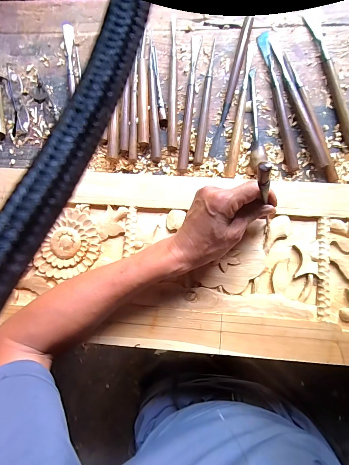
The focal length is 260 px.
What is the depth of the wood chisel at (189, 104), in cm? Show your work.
Edges: (196, 35), (181, 173)
Real span ≈ 24.5 cm
Span in the image = √((196 - 181)² + (173 - 35)²) = 139 px
Distance = focal length · real span / span in the image = 260 · 24.5 / 139 = 45.8 cm
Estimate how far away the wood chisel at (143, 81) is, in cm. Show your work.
Edges: (143, 33), (143, 146)
Real span ≈ 20.3 cm
Span in the image = 146 - 33 = 113 px
Distance = focal length · real span / span in the image = 260 · 20.3 / 113 = 46.7 cm
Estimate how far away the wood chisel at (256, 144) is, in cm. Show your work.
Edges: (254, 69), (256, 174)
Real span ≈ 18.0 cm
Span in the image = √((256 - 254)² + (174 - 69)²) = 105 px
Distance = focal length · real span / span in the image = 260 · 18.0 / 105 = 44.6 cm
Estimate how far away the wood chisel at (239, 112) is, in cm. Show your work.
Edges: (252, 45), (229, 177)
Real span ≈ 23.2 cm
Span in the image = √((252 - 229)² + (177 - 45)²) = 134 px
Distance = focal length · real span / span in the image = 260 · 23.2 / 134 = 45.0 cm
